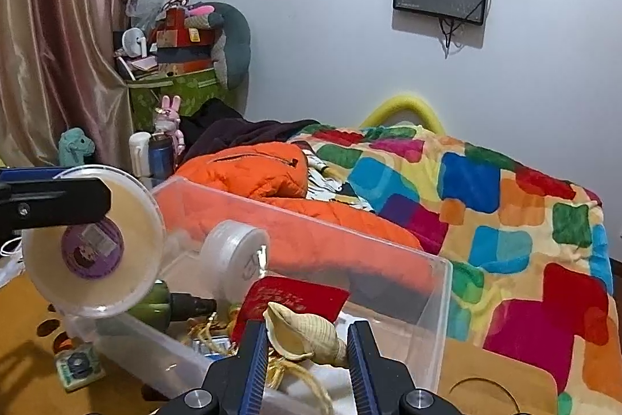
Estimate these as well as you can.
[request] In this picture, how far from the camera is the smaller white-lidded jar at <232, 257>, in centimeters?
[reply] 25.5
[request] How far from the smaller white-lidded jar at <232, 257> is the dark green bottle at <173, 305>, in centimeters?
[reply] 5.9
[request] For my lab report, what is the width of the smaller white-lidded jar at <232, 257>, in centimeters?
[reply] 5.2
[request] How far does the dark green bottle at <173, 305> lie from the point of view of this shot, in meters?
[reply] 0.252
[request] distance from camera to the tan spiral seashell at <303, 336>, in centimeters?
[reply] 12.2
